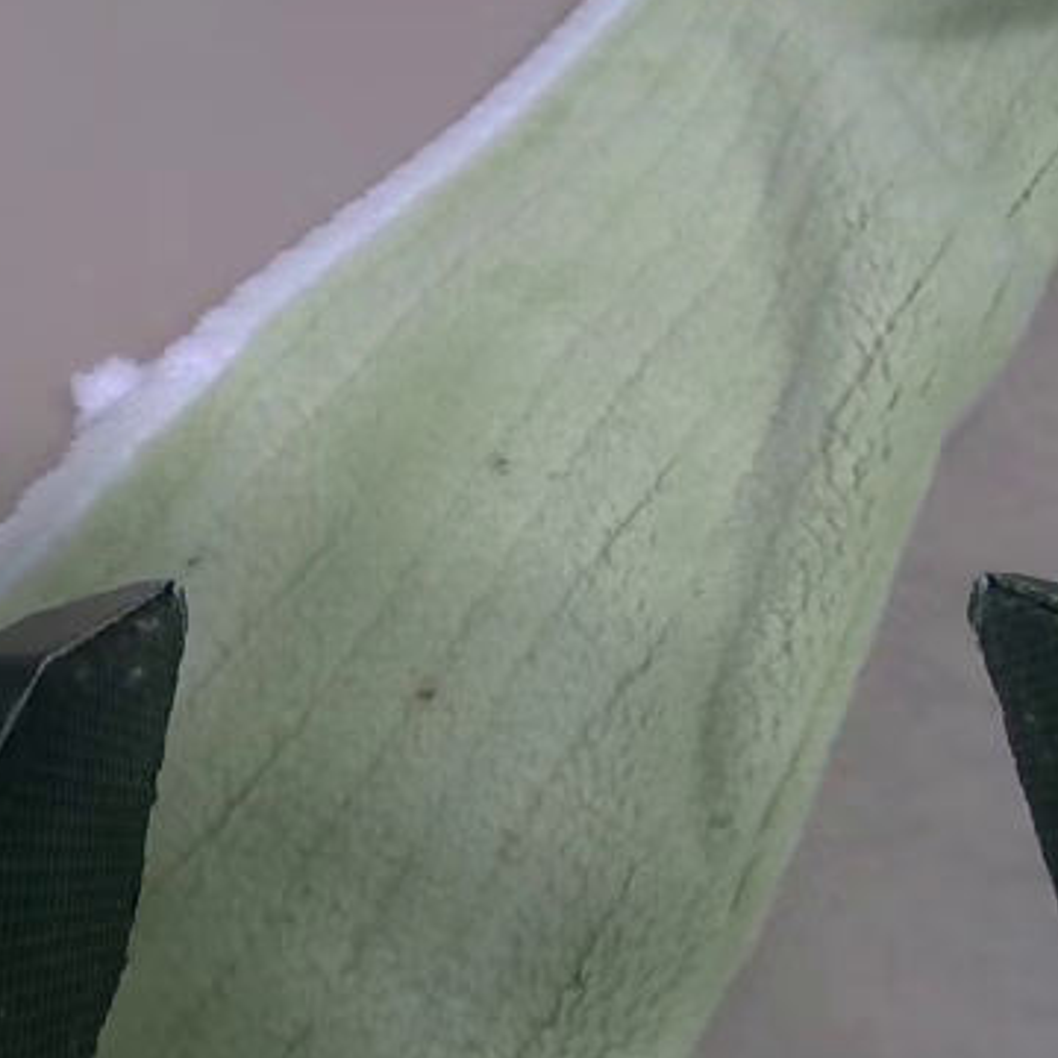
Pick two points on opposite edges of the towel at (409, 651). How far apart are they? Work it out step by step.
Real size ≈ 12.2 cm
Edges: (104, 370), (740, 955)
Apparent size = √((740 − 104)² + (955 − 370)²) = 864 px
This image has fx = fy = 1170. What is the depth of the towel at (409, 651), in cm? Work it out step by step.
Depth = focal length × real size / apparent size = 1170 × 12.2 / 864 = 16.5 cm
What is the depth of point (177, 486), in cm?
16.2
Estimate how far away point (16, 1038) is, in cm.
6.7
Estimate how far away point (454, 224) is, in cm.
19.9
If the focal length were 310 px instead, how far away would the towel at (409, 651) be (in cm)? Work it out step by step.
Depth = focal length × real size / apparent size = 310 × 12.2 / 864 = 4.4 cm
